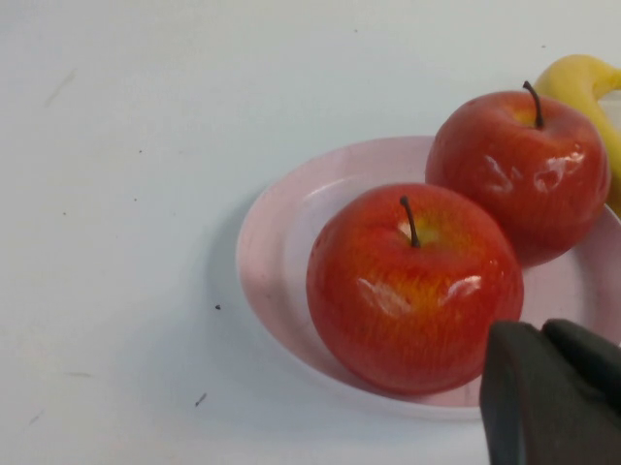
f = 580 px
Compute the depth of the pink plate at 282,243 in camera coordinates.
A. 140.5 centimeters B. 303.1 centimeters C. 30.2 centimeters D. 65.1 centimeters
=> C
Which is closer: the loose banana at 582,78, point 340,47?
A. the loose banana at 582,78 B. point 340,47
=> A
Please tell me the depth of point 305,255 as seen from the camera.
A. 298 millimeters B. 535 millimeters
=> A
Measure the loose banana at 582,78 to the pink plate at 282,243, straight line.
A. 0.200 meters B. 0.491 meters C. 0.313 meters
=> A
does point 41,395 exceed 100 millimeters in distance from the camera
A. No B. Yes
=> B
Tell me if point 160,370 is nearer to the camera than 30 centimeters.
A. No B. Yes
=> B
